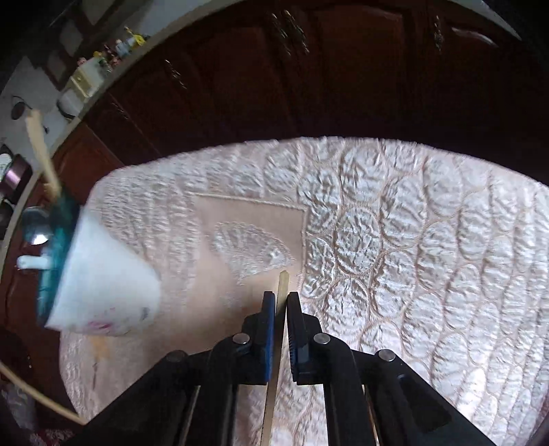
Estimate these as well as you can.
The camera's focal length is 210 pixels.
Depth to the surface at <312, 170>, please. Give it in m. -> About 0.133 m
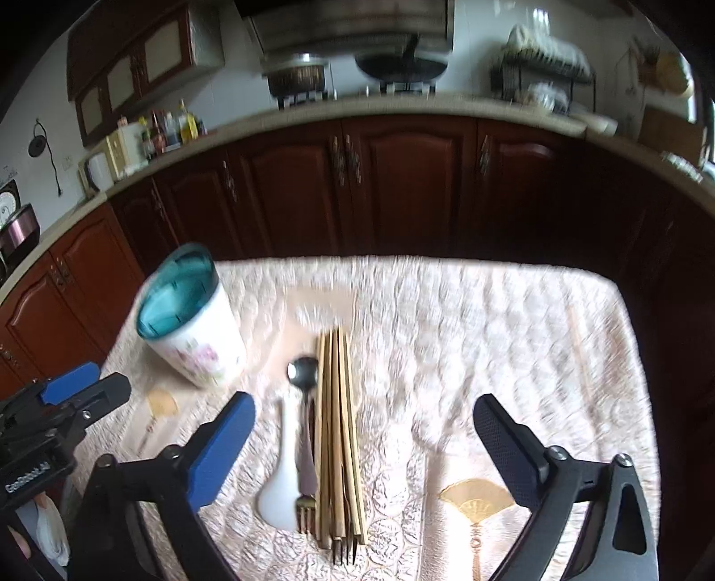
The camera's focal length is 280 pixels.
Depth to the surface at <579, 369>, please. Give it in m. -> About 0.251 m
